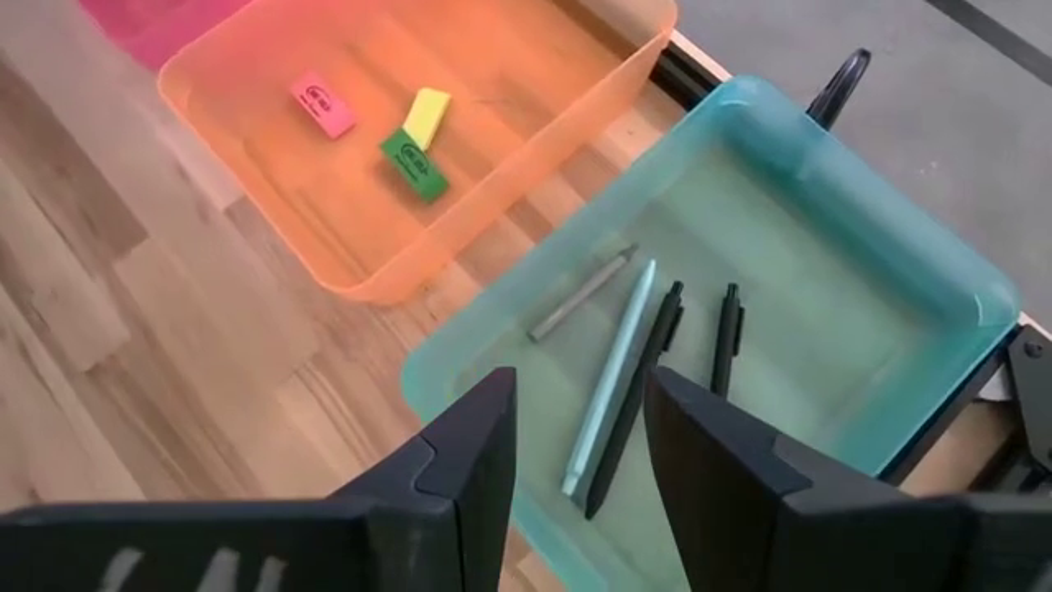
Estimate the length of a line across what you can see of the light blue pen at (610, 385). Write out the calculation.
Real size: about 14.6 cm
Edges: (570, 497), (655, 266)
Size in the image = sqrt((655 - 570)^2 + (497 - 266)^2) = 246 px
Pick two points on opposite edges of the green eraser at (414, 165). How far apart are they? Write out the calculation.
Real size: about 5.0 cm
Edges: (390, 137), (440, 196)
Size in the image = sqrt((440 - 390)^2 + (196 - 137)^2) = 77 px
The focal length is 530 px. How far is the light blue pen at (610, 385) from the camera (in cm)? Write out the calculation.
Distance from the camera = focal length * real size / size in the image = 530 * 14.6 / 246 = 31.5 cm
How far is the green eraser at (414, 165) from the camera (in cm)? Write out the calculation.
Distance from the camera = focal length * real size / size in the image = 530 * 5.0 / 77 = 34.4 cm
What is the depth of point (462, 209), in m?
0.28
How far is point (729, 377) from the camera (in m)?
0.31
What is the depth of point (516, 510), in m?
0.30
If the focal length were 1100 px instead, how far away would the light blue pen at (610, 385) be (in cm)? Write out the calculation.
Distance from the camera = focal length * real size / size in the image = 1100 * 14.6 / 246 = 65.3 cm
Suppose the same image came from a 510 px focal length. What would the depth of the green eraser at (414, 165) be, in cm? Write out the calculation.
Distance from the camera = focal length * real size / size in the image = 510 * 5.0 / 77 = 33.1 cm
